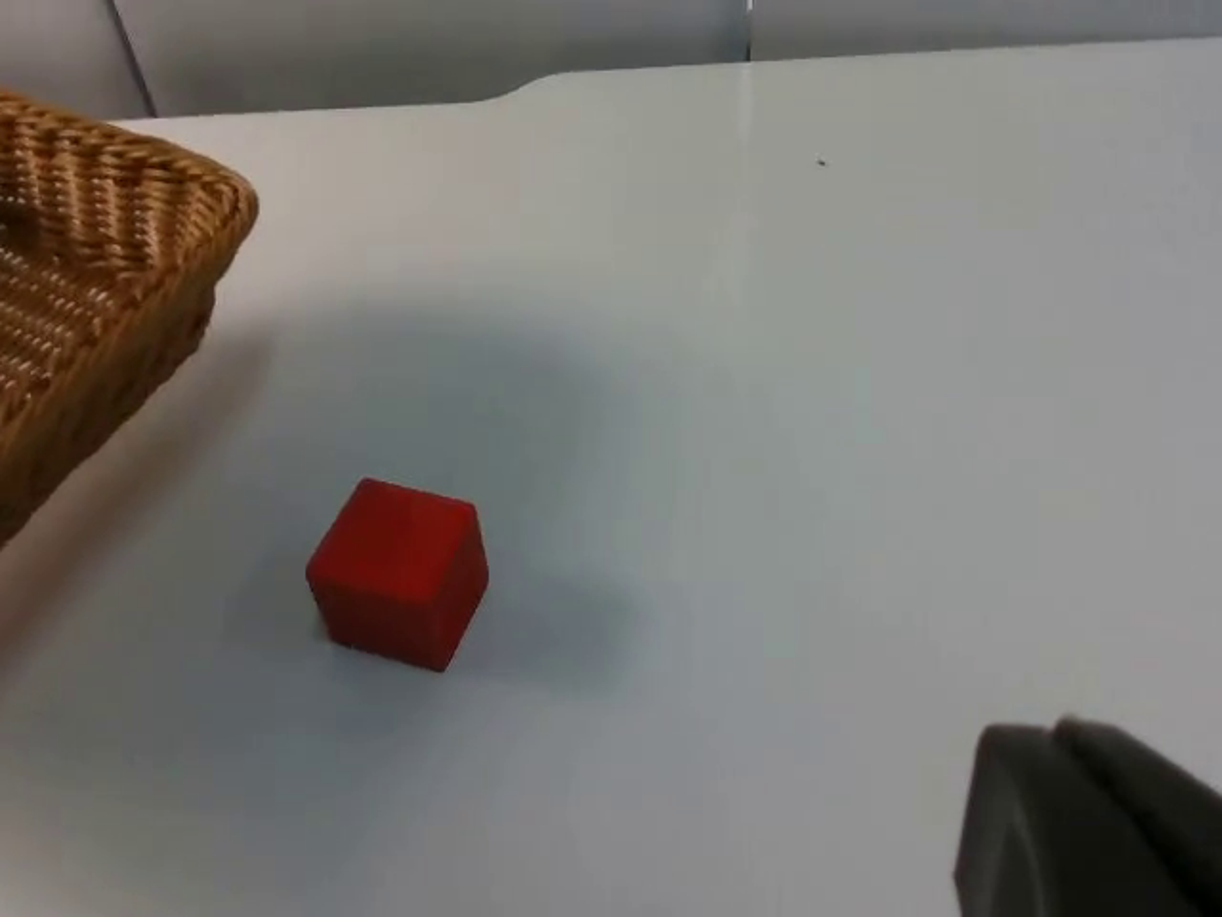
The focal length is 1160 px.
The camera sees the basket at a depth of 52 cm.
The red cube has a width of 7 cm.
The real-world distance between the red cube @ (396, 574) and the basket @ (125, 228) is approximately 22 cm.
